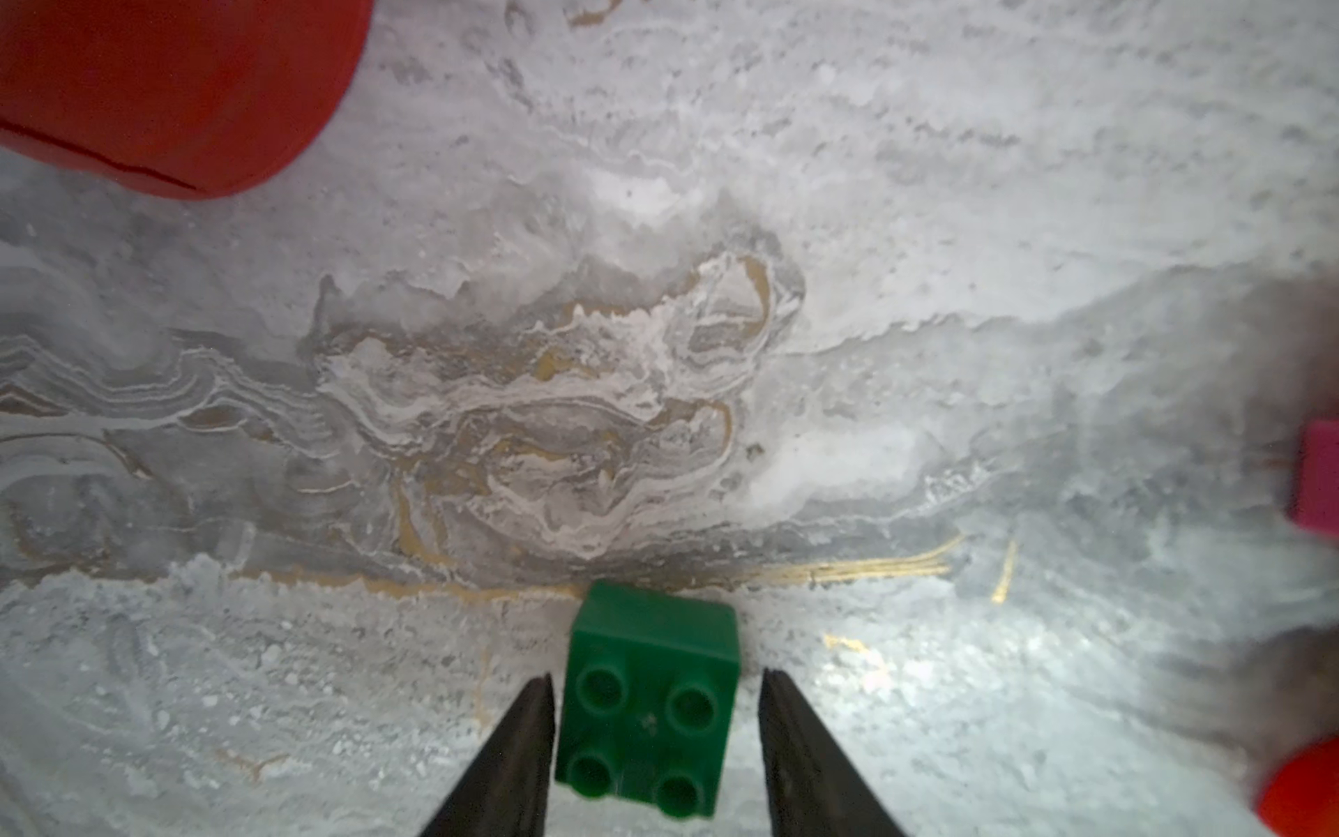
(1) what is distance of the dark green brick to the camera
Solution: 8.3cm
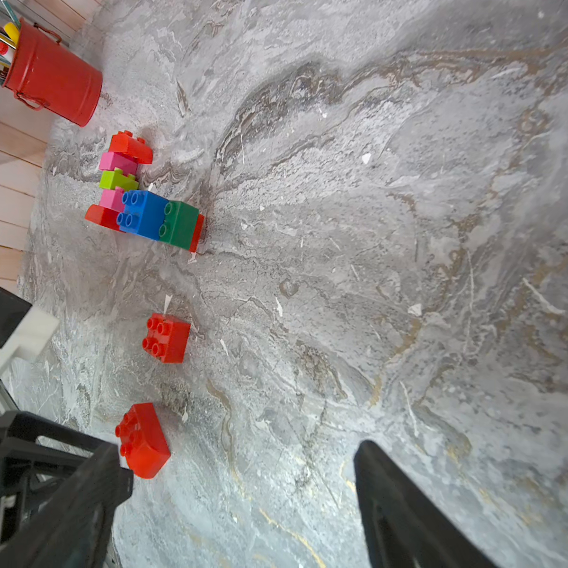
(2) what is distance of the blue brick at pixel (142, 217) to the camera
Solution: 24.5cm
